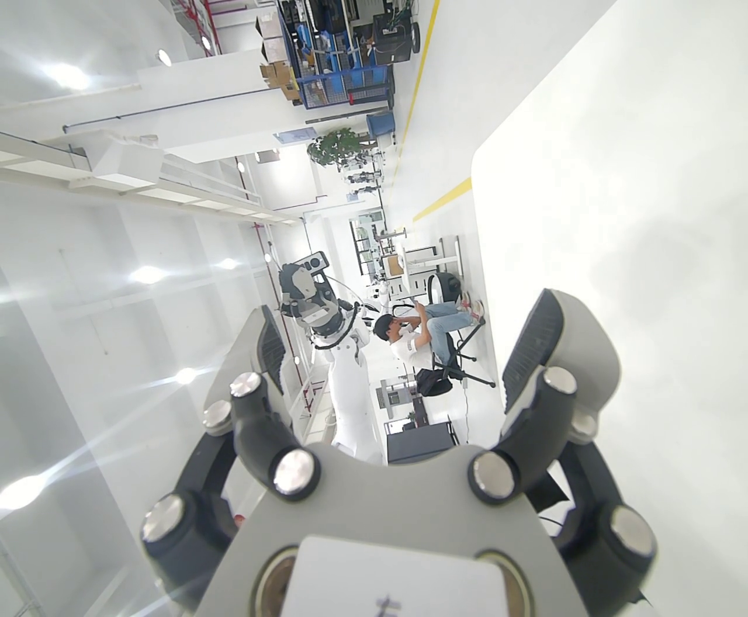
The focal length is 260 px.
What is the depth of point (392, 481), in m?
0.058
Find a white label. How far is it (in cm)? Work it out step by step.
Position in the image: (339, 577)
Edges: (291, 576), (502, 576)
Size in the image = 502 - 291 = 211 px
Actual size ≈ 3.6 cm
Depth = focal length · actual size / size in the image = 260 · 3.6 / 211 = 4.4 cm
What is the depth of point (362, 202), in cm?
688.9
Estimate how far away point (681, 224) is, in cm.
18.6
